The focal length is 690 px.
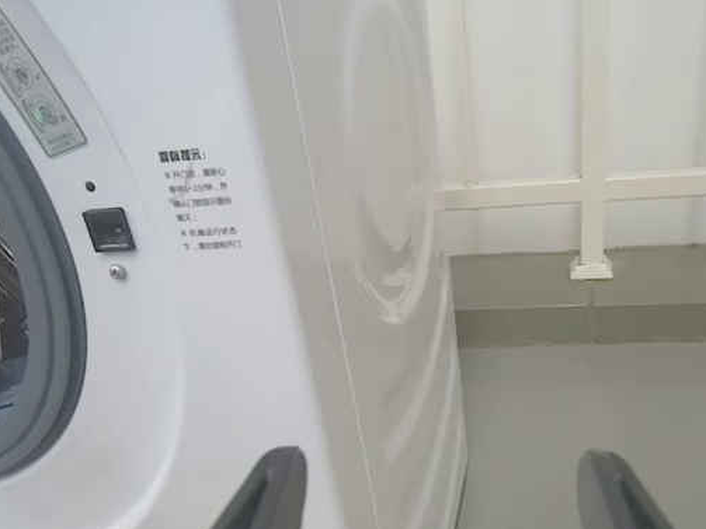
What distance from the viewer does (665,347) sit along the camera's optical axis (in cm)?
110.1

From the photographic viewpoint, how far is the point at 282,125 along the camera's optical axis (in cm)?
34.4

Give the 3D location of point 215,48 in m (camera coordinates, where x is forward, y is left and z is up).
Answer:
(0.311, 0.055, 0.086)

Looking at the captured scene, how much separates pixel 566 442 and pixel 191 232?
0.71 m

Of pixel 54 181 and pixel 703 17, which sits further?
pixel 703 17

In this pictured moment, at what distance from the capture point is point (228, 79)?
12.32 inches

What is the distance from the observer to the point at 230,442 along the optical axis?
1.253 feet

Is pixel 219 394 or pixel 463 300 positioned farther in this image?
pixel 463 300

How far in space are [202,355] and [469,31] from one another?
101.0 centimetres

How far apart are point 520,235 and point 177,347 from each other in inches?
41.89

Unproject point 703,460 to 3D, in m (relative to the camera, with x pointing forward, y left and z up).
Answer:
(0.812, -0.447, -0.244)

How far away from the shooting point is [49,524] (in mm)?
472

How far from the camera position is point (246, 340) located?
0.35 metres

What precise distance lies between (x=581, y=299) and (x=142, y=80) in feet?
3.20

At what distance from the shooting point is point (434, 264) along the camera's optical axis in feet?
2.25

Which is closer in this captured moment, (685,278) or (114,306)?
(114,306)

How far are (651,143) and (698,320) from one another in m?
0.32

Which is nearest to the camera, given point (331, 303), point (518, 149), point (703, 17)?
point (331, 303)

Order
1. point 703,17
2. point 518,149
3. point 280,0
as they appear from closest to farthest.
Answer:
point 280,0, point 703,17, point 518,149

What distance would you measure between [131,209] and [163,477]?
0.512ft

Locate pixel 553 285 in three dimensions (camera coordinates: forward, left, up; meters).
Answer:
(1.244, -0.362, -0.035)

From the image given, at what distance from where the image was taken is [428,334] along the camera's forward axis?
647mm

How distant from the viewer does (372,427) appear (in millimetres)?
447
